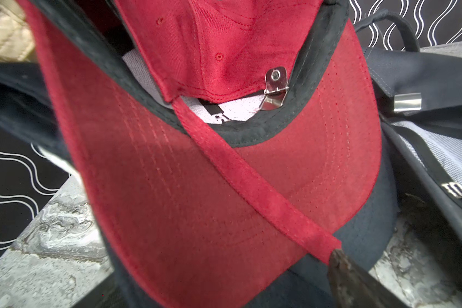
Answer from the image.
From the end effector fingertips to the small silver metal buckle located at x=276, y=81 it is 108 millimeters.
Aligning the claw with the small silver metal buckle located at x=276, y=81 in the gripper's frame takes 25 millimeters to the right and 73 millimeters up.
